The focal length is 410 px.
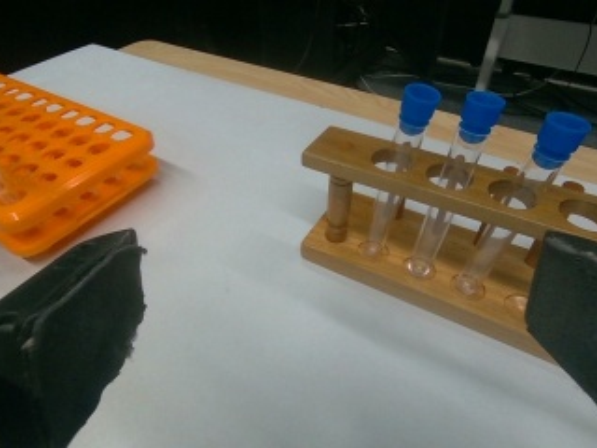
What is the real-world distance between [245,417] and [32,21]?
1.29 metres

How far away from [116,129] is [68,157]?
1.79 inches

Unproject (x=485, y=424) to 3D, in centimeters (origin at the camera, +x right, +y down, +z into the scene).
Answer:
(9.1, 9.7, 19.7)

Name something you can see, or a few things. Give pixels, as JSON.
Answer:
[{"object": "wooden rack", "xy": [495, 232]}]

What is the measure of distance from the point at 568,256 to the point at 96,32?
1.53 meters

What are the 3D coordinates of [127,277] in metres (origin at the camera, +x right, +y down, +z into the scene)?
(-0.033, 0.010, 0.077)

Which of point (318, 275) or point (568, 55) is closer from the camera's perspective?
point (318, 275)

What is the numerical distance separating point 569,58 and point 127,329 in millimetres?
1732

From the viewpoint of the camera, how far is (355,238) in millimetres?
270

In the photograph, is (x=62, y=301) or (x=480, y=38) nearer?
(x=62, y=301)

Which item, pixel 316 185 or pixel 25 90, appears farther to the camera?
pixel 25 90

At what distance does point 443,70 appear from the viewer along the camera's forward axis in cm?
200.1

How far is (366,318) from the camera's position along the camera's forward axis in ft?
0.79

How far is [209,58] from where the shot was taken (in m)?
0.60

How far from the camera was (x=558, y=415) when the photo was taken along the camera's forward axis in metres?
0.20

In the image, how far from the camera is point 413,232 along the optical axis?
0.895 ft

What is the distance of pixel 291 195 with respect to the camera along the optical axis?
0.33 m

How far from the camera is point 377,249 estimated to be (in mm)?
254
